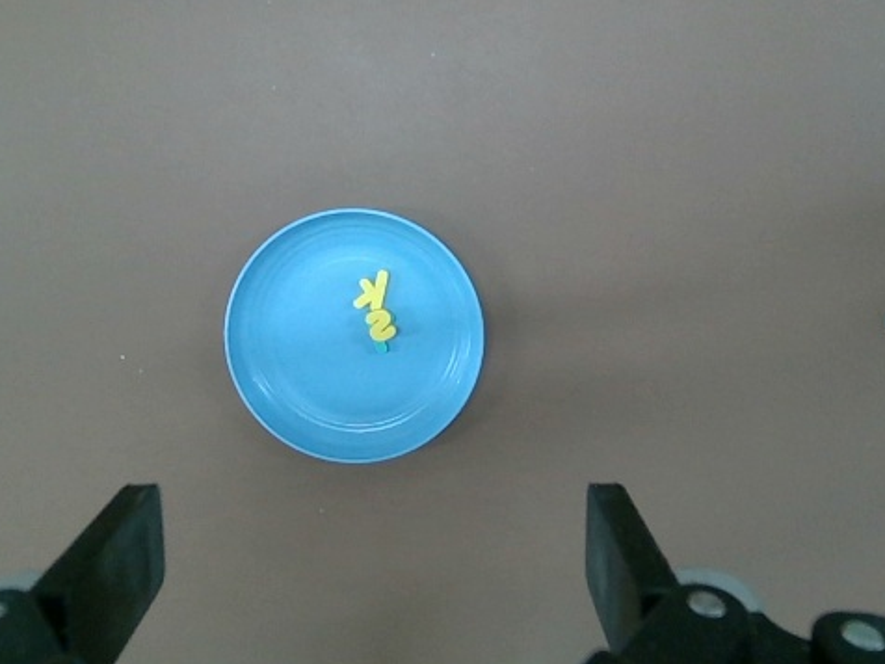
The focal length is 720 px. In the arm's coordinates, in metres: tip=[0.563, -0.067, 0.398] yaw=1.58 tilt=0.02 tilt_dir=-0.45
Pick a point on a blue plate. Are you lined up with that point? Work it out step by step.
Blue plate: pixel (344, 400)
Going straight down, the gripper lands at: (414, 252)
Offset right in the image ≈ -0.057 m
Offset up in the image ≈ -0.117 m
Image right, in the arm's axes = (cos(yaw), sin(yaw)) = (cos(1.58), sin(1.58)) = (-0.009, 1.000)
Image up, in the arm's axes = (-sin(yaw), cos(yaw)) = (-1.000, -0.009)
Move = offset right × image right + offset up × image up = -0.057 × (-0.009, 1.000) + (-0.117) × (-1.000, -0.009) = (0.118, -0.056) m
Goal = tip + move = (0.563, -0.067) + (0.118, -0.056) = (0.681, -0.123) m
Length of the move = √(0.118² + (-0.056)²) = 0.131 m
Lined up (within 0.02 m)? 0.131 ≥ 0.02, so no
